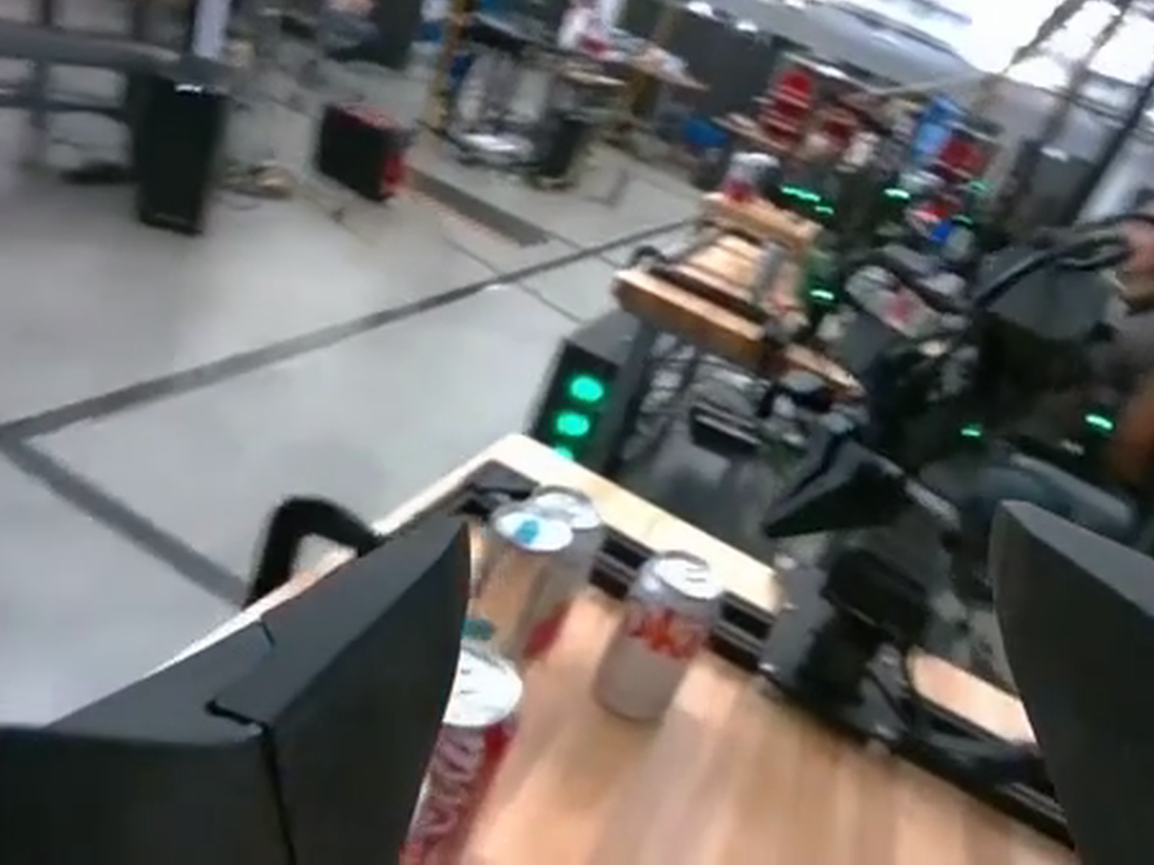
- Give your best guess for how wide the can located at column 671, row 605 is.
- 60 millimetres
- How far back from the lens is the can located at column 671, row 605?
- 590 millimetres
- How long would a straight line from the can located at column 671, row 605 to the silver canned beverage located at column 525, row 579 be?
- 106 millimetres
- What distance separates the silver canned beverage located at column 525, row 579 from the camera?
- 566 millimetres
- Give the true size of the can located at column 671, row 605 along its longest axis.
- 134 millimetres
